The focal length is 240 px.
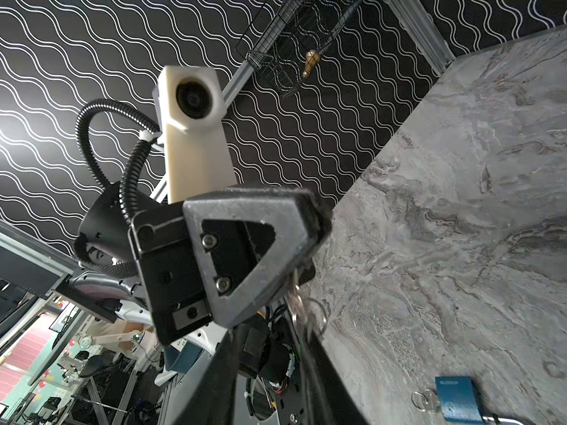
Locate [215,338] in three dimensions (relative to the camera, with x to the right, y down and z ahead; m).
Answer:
(-0.113, 0.194, 0.393)

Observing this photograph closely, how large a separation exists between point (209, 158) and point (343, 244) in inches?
17.86

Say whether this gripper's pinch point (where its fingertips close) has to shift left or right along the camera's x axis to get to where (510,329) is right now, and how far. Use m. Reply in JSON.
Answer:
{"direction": "right", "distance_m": 0.249}

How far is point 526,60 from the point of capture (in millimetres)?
452

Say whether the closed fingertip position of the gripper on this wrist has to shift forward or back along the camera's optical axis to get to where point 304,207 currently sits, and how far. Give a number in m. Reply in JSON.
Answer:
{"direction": "back", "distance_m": 0.020}

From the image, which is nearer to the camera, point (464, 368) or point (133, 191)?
point (133, 191)

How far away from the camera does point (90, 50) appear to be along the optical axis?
47.7 centimetres

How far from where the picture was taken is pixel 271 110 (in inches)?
24.20

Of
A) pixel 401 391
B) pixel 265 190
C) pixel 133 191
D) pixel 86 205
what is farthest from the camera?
pixel 86 205

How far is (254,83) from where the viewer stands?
585 millimetres

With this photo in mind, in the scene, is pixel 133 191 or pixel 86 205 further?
pixel 86 205

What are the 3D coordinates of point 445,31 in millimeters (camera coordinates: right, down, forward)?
(412, -432, 621)

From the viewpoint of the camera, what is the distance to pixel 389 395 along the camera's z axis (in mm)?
322

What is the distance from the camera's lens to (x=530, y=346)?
0.840 feet

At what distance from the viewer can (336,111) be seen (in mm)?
659

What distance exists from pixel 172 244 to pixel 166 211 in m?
0.017

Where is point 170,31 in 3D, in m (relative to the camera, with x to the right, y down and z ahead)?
(-0.252, -0.379, 0.505)

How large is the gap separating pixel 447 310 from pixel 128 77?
71.7cm

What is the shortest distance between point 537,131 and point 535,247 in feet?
0.598

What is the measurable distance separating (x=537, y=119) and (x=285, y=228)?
1.639ft

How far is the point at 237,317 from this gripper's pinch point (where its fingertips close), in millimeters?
21

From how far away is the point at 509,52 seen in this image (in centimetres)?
49.4

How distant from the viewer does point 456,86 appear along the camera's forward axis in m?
0.560

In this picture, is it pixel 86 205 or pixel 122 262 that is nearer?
pixel 122 262

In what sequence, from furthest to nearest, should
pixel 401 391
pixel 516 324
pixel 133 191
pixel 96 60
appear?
pixel 96 60
pixel 401 391
pixel 516 324
pixel 133 191

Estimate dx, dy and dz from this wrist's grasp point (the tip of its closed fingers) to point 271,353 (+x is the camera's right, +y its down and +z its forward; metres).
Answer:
(-0.016, 0.188, 0.337)

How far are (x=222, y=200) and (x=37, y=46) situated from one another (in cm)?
67.5
